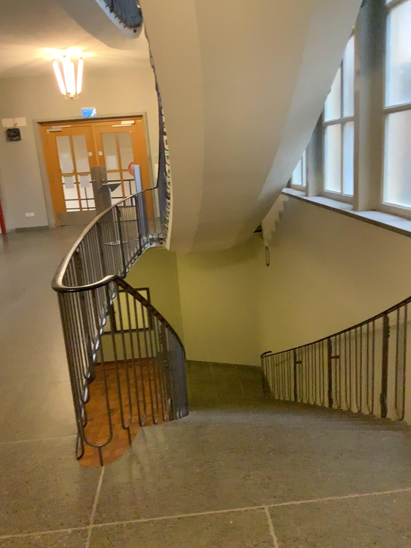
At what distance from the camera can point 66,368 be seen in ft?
10.0

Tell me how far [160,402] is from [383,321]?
204 cm

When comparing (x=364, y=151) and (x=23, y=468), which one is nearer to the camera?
(x=23, y=468)

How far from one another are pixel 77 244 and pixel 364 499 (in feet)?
8.89

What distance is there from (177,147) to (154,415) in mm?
2725

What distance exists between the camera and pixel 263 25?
314 centimetres

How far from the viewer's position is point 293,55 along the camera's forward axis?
3.47 meters

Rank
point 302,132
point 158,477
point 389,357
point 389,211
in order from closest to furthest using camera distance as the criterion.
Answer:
point 158,477
point 389,357
point 389,211
point 302,132

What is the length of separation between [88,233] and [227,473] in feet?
7.97

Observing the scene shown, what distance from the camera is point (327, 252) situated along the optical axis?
4863 millimetres

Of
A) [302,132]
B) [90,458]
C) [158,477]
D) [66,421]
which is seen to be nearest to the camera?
[158,477]

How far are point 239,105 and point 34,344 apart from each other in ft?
8.86

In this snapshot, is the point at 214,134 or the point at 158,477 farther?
the point at 214,134

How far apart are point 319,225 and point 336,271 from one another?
22.5 inches

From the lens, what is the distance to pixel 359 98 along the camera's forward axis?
4.20m

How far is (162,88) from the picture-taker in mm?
3859

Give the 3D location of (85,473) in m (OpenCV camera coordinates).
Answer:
(-0.57, 0.98, 2.16)

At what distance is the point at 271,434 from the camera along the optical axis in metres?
2.37

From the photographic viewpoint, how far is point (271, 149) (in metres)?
4.79

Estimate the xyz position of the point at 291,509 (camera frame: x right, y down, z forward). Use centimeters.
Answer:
(35, 99, 186)

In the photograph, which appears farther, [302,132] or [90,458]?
[302,132]

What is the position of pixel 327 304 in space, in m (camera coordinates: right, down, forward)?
(1.34, 0.39, 4.96)

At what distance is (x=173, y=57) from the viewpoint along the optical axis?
347 cm
